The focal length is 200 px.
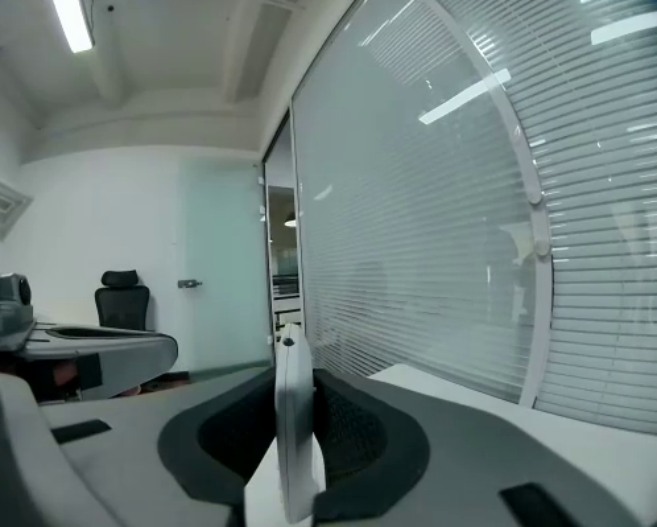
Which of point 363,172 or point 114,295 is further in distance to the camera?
point 114,295

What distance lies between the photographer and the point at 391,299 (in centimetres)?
65.5

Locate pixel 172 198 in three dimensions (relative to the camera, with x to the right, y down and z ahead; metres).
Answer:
(-1.498, -0.659, 1.547)

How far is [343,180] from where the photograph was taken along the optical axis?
82.8 cm

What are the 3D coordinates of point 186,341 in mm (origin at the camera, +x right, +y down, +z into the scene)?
(-1364, 763, 1560)

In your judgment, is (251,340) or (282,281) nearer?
(251,340)

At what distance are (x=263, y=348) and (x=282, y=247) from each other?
3.624ft

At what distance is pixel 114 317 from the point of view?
1098 millimetres

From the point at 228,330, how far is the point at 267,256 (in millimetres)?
860

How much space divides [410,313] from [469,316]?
0.178m

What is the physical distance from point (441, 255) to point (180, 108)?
114.36 inches

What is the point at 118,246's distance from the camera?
1.278m

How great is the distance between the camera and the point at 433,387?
43.5cm

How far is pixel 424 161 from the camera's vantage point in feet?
1.700

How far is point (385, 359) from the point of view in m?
0.671

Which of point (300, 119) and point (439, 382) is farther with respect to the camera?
point (300, 119)

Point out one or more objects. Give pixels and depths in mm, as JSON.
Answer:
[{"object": "slim white remote control", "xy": [294, 428], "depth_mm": 75}]

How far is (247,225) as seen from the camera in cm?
190.6
